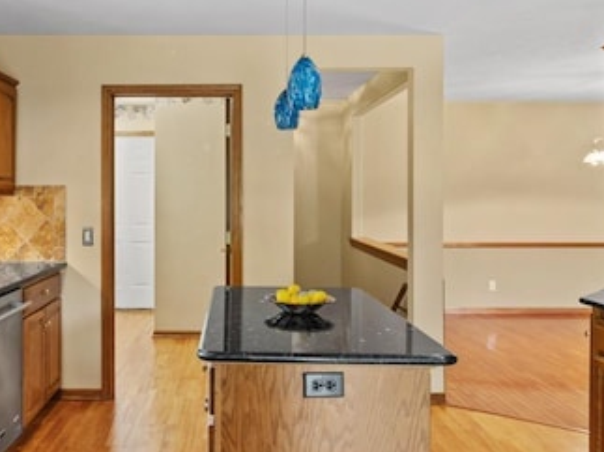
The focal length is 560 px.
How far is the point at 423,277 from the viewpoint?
390 centimetres

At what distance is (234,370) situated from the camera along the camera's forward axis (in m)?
1.73

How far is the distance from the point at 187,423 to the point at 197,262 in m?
2.27

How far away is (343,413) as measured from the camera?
1786 mm

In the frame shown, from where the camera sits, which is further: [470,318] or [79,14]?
[470,318]

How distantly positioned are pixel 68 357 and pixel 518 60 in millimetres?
4087

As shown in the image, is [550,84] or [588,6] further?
[550,84]

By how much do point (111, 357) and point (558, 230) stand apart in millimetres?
5326

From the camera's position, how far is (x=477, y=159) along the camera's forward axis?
6.74 metres

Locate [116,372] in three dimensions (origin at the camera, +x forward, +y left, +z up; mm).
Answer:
(4256, 1451, -1143)

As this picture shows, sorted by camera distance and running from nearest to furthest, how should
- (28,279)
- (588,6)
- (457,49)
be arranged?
(28,279) → (588,6) → (457,49)

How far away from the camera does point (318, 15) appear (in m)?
3.38

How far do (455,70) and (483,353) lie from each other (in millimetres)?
2433

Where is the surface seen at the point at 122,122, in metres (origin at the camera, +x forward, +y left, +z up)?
(6.29, 2.10, 1.21)

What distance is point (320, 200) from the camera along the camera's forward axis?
6.84m

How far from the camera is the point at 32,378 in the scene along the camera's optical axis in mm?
3030

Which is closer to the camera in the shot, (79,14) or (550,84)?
(79,14)

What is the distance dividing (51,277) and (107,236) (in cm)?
47

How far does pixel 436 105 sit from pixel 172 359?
284cm

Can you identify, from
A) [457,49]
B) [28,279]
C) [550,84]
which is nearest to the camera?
[28,279]

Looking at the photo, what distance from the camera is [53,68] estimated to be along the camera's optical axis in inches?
140

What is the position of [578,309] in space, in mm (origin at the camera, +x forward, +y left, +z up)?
(6844, -3006, -912)

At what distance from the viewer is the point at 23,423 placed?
289 cm
